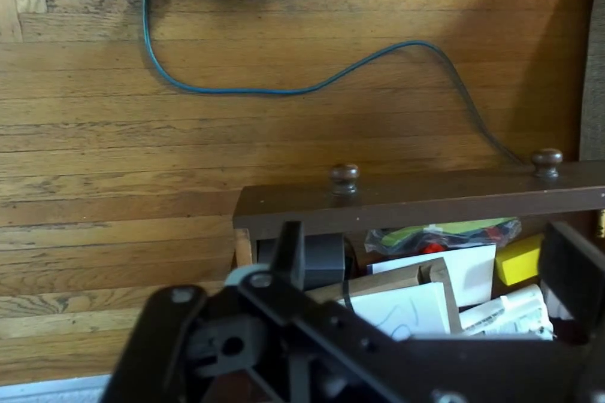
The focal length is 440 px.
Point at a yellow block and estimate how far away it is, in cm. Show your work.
Pixel: (517, 255)
Edge pixels: (515, 241), (528, 278)
Size in pixels = sqrt((528 - 515)**2 + (278 - 241)**2) = 39 px
Actual size ~ 3.7 cm
Distance from the camera = focal length * actual size / size in pixels = 440 * 3.7 / 39 = 41.7 cm
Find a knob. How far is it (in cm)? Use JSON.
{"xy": [547, 158], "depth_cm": 39.6}
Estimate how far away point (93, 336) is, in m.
1.007
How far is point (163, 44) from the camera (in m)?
0.869
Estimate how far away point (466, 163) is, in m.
1.006
